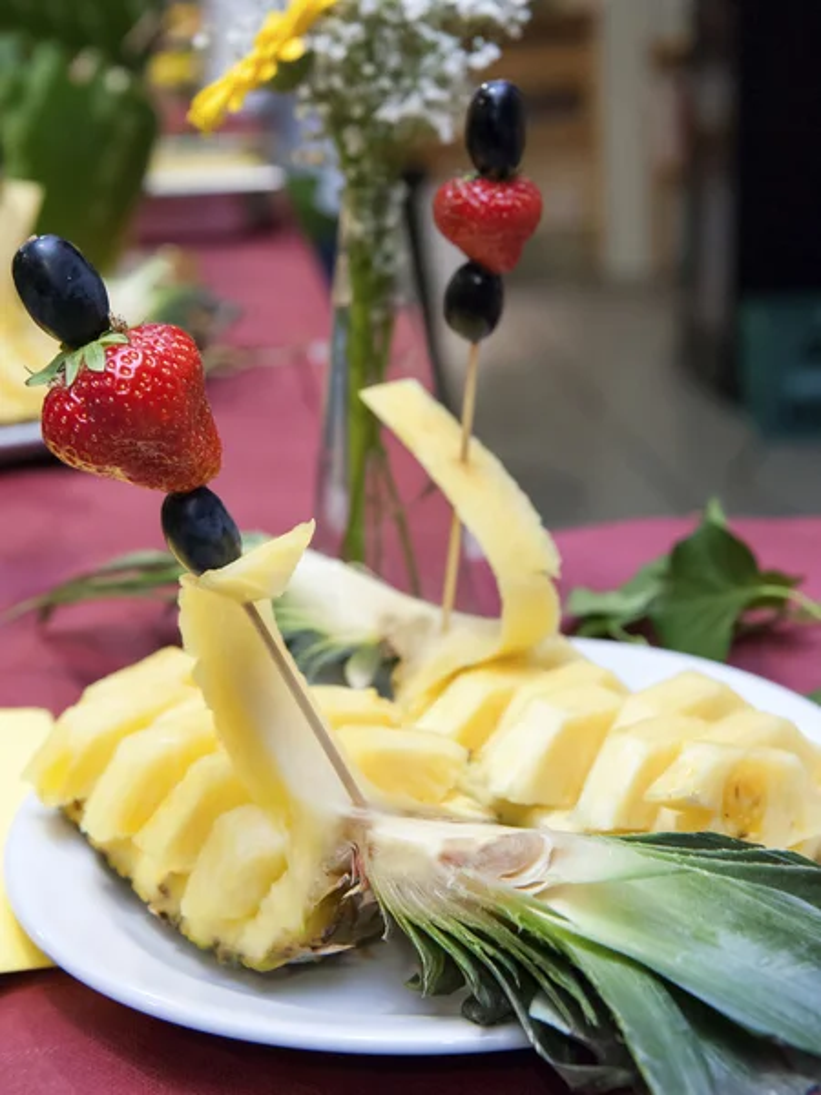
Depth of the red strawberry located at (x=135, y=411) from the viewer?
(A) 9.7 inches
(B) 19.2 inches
B
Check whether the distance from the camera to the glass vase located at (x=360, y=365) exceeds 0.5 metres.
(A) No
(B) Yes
B
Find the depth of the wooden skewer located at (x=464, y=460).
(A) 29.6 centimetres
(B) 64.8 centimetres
B
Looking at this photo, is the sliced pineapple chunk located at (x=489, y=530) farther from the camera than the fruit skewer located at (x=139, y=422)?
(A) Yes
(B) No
A
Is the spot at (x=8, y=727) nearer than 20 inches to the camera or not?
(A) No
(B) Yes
A
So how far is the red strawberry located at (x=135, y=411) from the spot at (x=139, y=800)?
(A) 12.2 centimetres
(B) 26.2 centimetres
A
